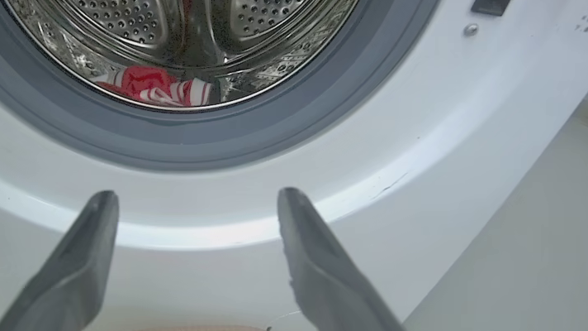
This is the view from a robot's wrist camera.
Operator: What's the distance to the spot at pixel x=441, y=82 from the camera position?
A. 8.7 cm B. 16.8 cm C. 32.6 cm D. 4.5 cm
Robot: C. 32.6 cm
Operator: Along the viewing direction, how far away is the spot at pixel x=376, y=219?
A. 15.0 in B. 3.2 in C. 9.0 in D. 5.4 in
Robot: A. 15.0 in
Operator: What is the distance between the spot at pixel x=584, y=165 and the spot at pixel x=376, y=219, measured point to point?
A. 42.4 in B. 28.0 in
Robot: A. 42.4 in
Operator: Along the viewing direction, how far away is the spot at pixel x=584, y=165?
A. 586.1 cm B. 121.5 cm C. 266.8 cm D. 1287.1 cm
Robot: B. 121.5 cm
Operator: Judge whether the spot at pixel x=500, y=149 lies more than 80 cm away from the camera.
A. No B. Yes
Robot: A. No
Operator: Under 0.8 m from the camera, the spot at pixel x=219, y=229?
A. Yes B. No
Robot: A. Yes
